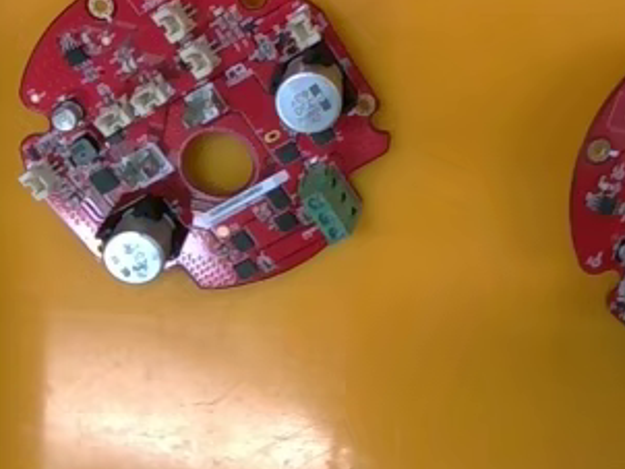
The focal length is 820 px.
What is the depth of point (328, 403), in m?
0.244
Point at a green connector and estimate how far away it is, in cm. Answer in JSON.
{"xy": [325, 197], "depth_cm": 20.9}
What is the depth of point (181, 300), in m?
0.236
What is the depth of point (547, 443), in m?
0.246
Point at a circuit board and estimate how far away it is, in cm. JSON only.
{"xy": [123, 91], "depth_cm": 20.8}
